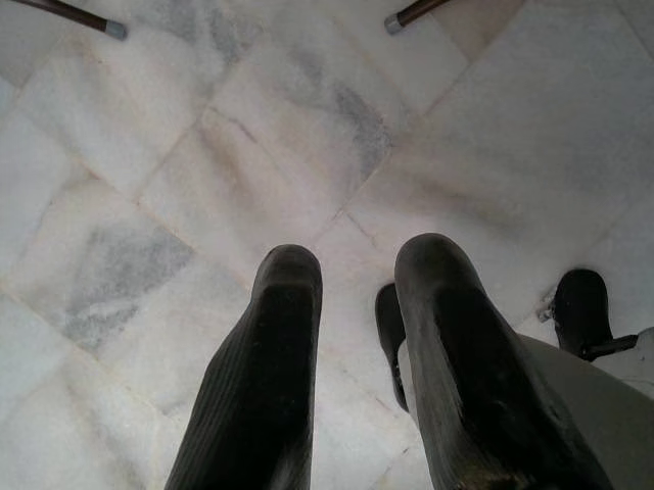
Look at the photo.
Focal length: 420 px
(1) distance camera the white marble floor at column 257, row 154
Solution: 643 mm.
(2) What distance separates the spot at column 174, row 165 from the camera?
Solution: 653 mm.
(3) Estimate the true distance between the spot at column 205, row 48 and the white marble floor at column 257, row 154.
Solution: 189 mm.
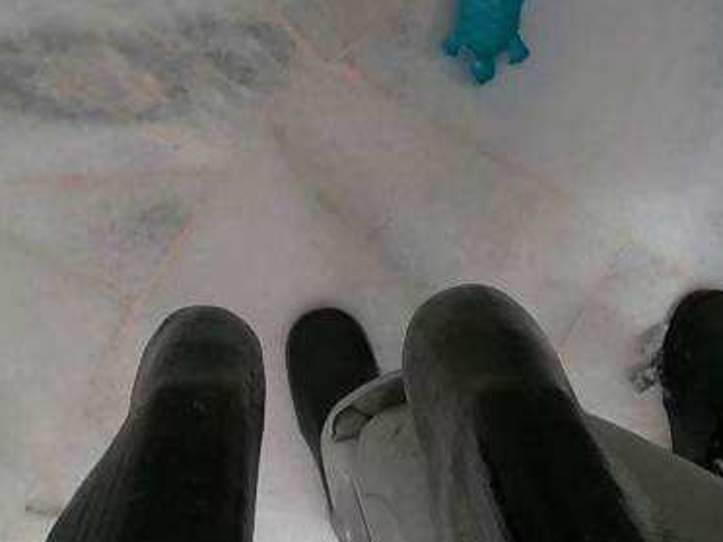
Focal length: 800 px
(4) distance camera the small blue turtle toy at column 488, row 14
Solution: 607 mm.
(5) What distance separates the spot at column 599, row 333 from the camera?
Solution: 640 mm.
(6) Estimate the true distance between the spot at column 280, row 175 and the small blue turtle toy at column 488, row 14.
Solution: 196 mm.
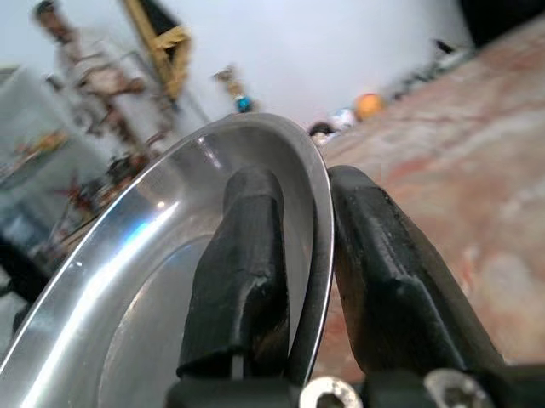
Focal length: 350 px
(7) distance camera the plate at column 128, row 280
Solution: 204 mm.
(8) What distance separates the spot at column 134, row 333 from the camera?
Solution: 181 mm.
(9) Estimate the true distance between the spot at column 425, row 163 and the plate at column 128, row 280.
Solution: 393 mm.
